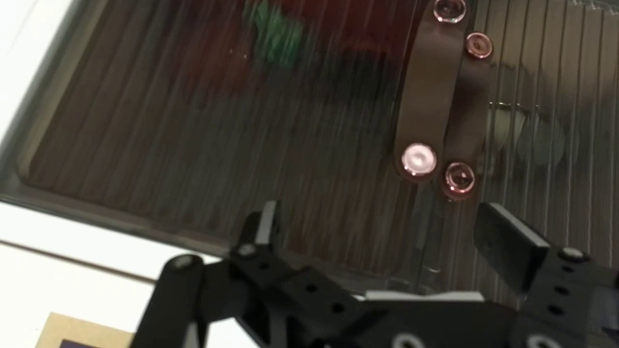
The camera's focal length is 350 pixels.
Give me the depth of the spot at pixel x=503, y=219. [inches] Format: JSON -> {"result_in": 5.6}
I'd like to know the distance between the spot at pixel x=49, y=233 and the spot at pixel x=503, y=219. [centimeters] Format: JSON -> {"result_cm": 19.1}
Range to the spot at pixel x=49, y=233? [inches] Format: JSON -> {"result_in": 6.1}
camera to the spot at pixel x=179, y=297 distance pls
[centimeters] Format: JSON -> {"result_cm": 9.2}
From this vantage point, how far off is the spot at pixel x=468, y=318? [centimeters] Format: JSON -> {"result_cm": 8.9}
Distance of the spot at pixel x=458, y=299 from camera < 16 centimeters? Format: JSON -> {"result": true}
